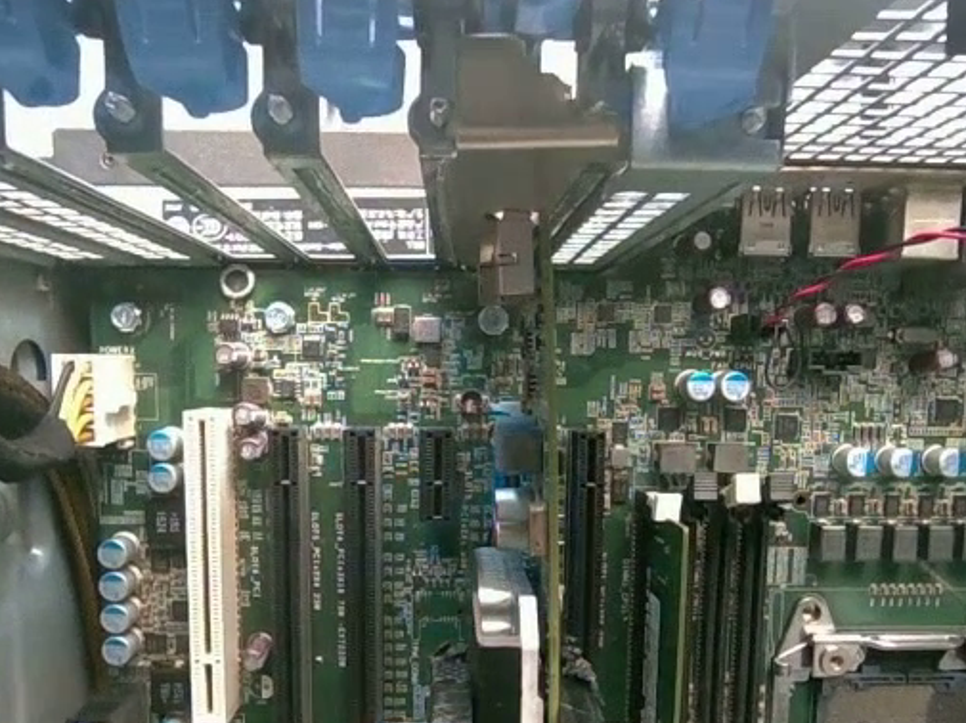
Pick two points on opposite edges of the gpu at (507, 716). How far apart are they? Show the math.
Physical span: about 1.2 cm
Opposite edges: (472, 718), (543, 716)
Span in the image = sqrt((543 - 472)^2 + (718 - 716)^2) = 71 px
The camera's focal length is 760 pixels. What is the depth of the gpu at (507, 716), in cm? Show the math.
Depth = focal length * physical span / span in the image = 760 * 1.2 / 71 = 12.8 cm
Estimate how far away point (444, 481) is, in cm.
20.5
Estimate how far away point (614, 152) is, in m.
0.10
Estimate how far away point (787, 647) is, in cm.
21.7
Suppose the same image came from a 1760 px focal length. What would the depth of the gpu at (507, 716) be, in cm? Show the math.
Depth = focal length * physical span / span in the image = 1760 * 1.2 / 71 = 29.7 cm
